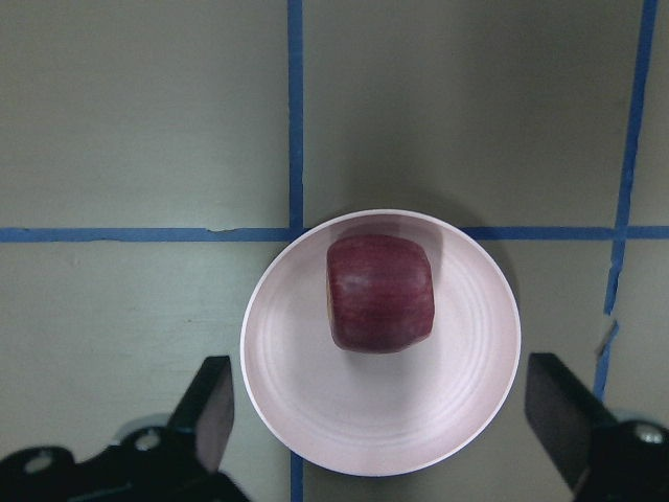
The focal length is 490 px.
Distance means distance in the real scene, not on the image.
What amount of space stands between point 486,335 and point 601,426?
10.03 inches

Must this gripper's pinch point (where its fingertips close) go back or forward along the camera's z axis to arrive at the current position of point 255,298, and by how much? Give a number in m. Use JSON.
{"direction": "forward", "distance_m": 0.172}

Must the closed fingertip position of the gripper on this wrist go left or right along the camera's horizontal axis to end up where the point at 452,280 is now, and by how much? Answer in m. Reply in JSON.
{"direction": "right", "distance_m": 0.067}

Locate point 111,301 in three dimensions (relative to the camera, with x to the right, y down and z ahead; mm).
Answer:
(-167, 38, 353)

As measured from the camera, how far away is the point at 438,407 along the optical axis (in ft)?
1.219

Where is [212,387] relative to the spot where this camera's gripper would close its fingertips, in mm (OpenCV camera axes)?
(-44, -4, -37)

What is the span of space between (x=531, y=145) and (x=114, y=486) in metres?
0.326

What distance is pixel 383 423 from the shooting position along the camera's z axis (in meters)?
0.378

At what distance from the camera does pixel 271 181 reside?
1.114 feet

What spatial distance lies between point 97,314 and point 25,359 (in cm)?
6.6

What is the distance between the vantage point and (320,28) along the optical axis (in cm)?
31.9

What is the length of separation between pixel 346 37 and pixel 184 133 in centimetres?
12.5

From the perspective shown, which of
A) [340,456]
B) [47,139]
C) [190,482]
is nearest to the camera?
[190,482]

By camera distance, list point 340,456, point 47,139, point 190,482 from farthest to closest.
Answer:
point 340,456, point 47,139, point 190,482

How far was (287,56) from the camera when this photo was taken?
0.322 meters

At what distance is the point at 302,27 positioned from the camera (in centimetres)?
31.9

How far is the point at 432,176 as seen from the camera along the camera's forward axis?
1.124 ft

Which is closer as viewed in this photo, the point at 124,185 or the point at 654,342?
the point at 124,185

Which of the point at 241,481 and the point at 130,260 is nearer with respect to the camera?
the point at 130,260

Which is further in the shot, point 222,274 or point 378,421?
point 378,421

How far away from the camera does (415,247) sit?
1.014ft

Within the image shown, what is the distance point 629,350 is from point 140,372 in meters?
0.375

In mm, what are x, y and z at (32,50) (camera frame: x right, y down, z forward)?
(-200, -128, 314)

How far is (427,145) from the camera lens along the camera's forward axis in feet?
1.110

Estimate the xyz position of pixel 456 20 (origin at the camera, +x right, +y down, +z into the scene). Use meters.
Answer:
(0.075, -0.150, 0.321)

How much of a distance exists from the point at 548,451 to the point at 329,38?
0.278 meters

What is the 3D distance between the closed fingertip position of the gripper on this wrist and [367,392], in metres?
0.226
